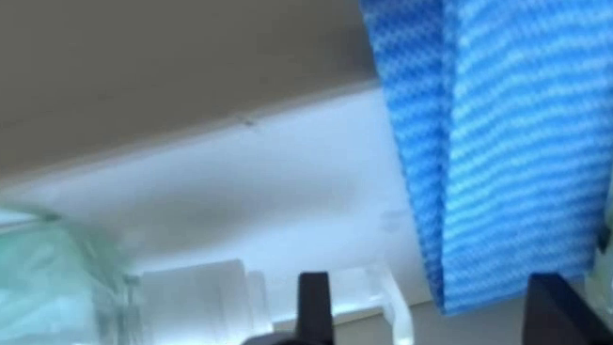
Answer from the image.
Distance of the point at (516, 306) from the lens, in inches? 8.5 inches from the camera.
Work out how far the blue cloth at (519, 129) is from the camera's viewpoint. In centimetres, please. Roughly 15.7 centimetres from the viewpoint.
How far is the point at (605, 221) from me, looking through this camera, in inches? The depth is 6.9 inches.
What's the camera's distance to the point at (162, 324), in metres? Approximately 0.176 metres.
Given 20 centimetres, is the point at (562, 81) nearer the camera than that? yes
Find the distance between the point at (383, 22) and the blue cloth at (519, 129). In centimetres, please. It's about 4.2 centimetres.
